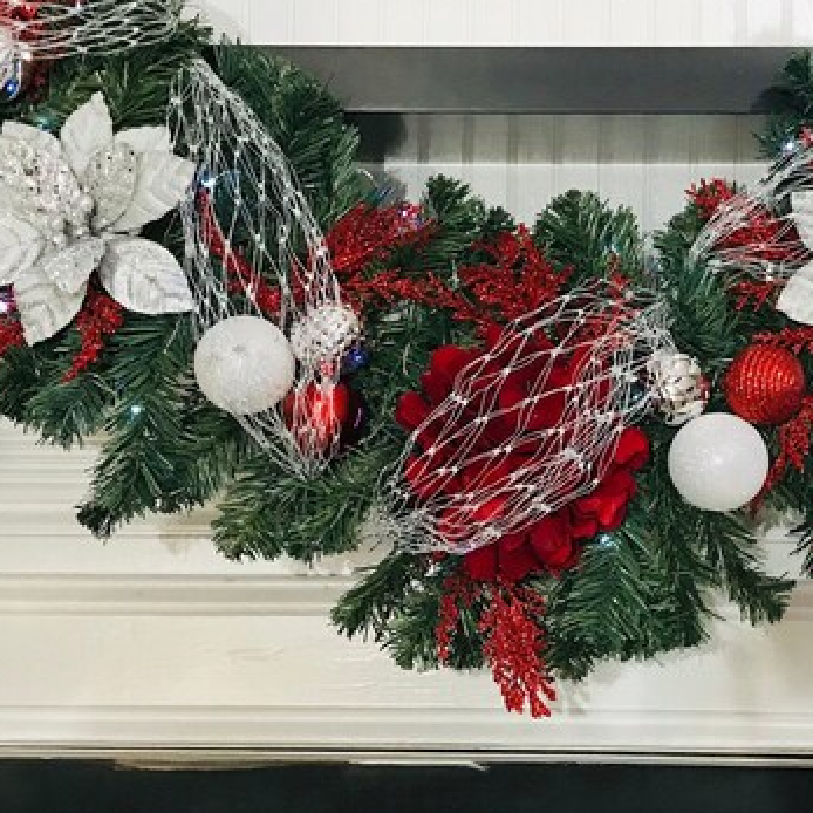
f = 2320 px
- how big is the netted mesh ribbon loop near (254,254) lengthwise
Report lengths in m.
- Around 0.34m.
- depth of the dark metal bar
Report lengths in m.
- Around 1.91m.
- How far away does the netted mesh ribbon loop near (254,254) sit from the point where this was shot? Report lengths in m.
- Around 1.88m.
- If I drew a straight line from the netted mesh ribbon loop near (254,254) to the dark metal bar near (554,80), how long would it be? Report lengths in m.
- Around 0.29m.
